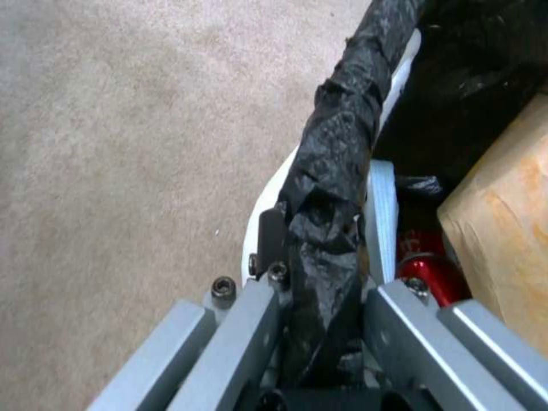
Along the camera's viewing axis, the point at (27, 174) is 432mm out.
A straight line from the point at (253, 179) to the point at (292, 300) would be 468mm long.
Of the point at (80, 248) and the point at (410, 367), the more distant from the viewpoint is the point at (80, 248).
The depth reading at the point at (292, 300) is 91mm.
